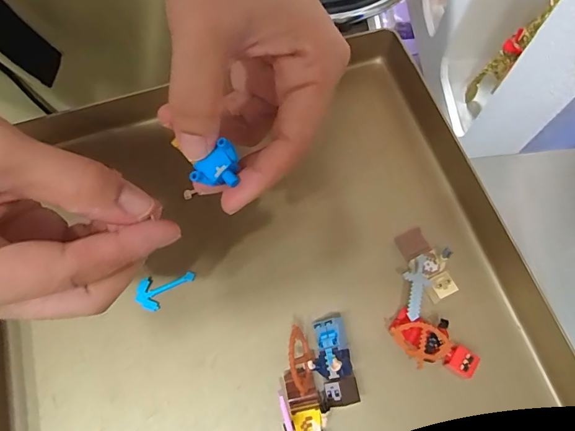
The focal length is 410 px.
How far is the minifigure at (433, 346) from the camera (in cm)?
21.3
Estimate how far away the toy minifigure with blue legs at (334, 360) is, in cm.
21.2
